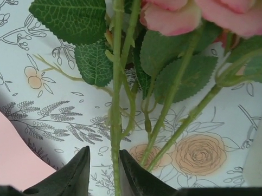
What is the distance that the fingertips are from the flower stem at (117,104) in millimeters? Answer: Approx. 35 mm
